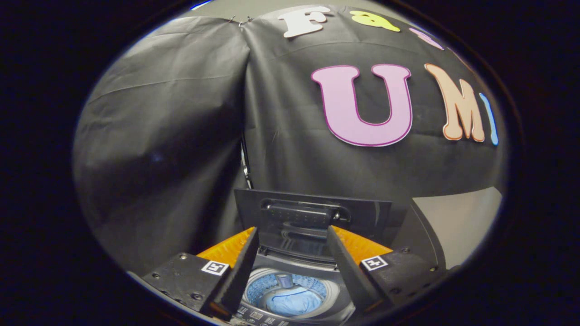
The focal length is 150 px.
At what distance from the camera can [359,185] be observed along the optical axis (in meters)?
0.436

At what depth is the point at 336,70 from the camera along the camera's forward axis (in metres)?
0.343

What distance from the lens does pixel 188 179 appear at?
35.3 cm

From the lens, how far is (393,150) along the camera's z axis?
0.356 metres

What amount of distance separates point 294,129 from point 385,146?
292 millimetres

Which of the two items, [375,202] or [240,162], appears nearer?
[375,202]

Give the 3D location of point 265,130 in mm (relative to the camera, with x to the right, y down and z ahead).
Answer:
(-94, -148, 473)

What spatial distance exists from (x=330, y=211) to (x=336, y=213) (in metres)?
0.017

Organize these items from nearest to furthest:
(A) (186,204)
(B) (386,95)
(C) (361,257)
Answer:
(C) (361,257) → (B) (386,95) → (A) (186,204)

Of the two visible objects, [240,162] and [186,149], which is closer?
[186,149]

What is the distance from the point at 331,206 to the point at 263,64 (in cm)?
58.1

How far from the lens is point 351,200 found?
242 mm

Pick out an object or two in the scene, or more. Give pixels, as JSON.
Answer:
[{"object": "round drum", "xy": [290, 294]}, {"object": "dark top-loading washing machine", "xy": [303, 267]}]

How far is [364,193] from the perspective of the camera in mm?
433

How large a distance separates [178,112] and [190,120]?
48mm

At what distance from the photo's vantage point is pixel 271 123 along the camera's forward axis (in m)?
0.476

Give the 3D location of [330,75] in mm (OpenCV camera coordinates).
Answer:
(112, -328, 360)

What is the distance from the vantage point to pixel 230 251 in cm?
9.1
